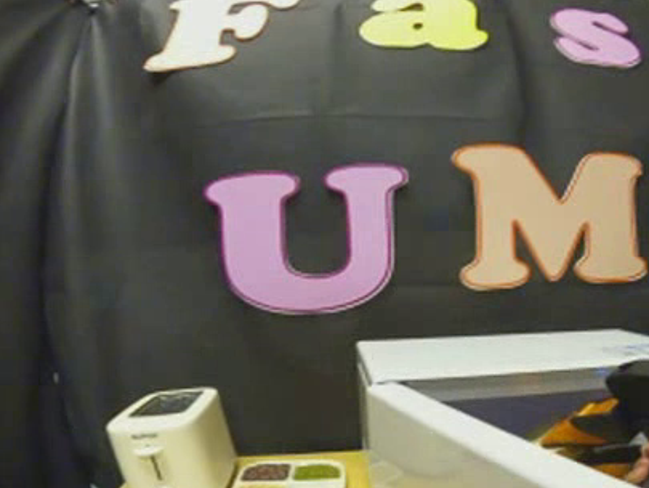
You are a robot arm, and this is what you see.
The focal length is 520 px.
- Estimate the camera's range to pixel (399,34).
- 813 mm
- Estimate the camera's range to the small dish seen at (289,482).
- 629 mm
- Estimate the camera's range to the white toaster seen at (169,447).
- 541 mm
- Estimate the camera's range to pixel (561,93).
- 800 mm
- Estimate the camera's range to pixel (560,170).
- 790 mm
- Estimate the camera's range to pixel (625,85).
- 799 mm
